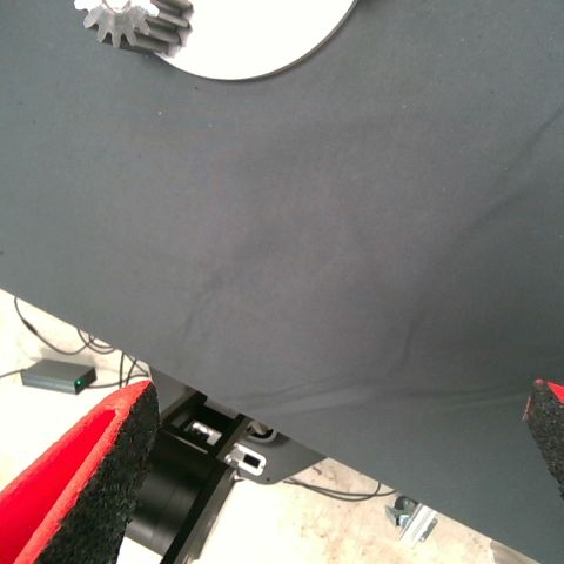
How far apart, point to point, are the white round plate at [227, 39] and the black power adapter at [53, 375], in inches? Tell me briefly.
Just about 58.2 in.
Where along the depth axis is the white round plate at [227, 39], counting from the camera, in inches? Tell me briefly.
Roughly 8.1 in.
